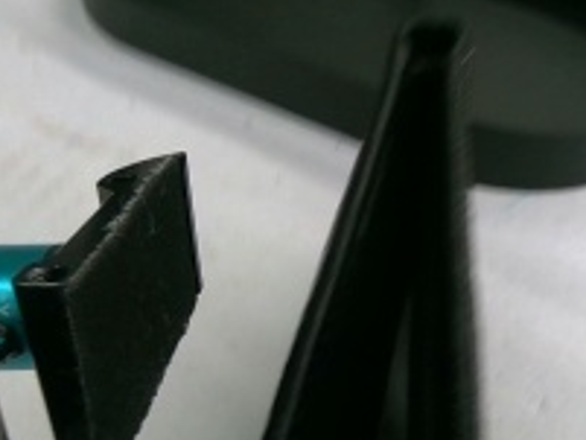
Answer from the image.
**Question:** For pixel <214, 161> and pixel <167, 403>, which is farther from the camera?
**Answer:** pixel <214, 161>

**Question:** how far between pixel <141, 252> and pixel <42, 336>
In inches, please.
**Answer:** 0.8

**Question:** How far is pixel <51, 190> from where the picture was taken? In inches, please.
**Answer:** 9.4

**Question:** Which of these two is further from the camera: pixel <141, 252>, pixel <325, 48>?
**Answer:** pixel <325, 48>

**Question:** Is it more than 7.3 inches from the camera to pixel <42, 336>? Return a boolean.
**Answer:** False

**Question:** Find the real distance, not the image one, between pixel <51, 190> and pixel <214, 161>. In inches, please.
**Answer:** 2.3

